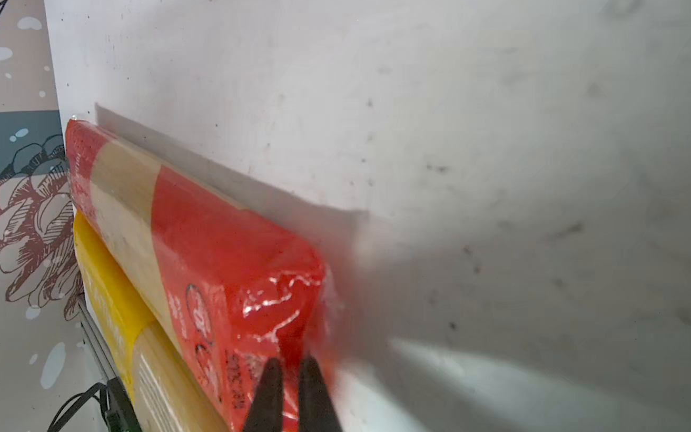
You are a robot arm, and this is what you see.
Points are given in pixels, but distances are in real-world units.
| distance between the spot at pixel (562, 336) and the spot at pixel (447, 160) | 3.5 centimeters |
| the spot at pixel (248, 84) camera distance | 11.7 centimeters |
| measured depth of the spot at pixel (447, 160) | 7.8 centimeters |
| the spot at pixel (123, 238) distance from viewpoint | 17.4 centimeters |
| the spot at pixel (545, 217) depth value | 6.9 centimeters |
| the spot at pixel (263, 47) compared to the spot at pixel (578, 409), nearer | the spot at pixel (578, 409) |
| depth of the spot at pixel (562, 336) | 7.3 centimeters |
